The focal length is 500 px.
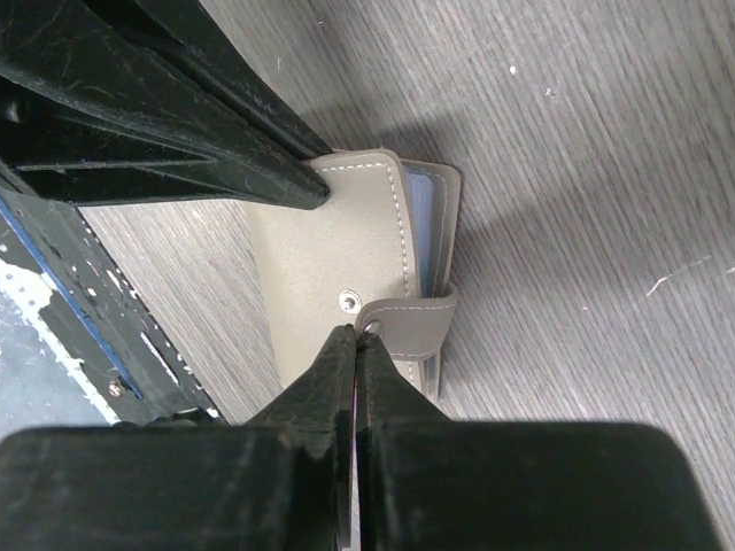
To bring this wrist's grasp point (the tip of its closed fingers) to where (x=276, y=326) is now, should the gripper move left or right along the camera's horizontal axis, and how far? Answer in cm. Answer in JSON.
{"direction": "left", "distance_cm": 3.3}

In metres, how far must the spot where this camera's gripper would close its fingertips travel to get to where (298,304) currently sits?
0.04

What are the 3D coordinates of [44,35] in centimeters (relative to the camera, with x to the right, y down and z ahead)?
(-5.3, -4.0, 8.2)

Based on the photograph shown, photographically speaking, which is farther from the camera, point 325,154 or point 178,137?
point 325,154

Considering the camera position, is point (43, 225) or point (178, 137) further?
point (43, 225)

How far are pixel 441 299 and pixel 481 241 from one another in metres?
0.03

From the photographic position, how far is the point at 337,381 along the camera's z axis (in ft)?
0.33

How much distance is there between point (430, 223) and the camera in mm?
161

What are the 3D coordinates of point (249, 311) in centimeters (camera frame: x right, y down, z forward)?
(-5.6, 1.7, 23.8)

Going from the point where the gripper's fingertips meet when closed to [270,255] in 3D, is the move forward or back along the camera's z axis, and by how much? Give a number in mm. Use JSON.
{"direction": "forward", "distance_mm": 32}

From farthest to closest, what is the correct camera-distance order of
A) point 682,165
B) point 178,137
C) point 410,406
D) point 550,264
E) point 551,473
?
1. point 550,264
2. point 682,165
3. point 178,137
4. point 410,406
5. point 551,473

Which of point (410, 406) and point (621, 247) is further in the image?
point (621, 247)

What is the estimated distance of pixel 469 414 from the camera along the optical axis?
0.21 m

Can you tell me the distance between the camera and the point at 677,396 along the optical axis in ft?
0.53

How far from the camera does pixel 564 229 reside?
6.05 inches

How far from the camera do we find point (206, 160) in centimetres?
12.8

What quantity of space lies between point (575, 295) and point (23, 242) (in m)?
0.30

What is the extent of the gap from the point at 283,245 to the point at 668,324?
128 mm

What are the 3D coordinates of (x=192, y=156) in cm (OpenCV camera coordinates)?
(-4.5, -3.0, 12.7)

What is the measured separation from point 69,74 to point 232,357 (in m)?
0.19

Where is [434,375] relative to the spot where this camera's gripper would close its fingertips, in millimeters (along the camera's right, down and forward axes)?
(30, 20, 49)

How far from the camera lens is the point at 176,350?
28.4 cm

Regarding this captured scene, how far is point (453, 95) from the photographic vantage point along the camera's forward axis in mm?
150

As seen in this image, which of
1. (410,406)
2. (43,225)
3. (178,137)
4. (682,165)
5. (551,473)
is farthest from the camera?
(43,225)

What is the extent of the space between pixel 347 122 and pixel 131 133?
0.243ft

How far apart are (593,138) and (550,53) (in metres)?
0.03

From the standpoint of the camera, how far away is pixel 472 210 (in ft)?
0.54
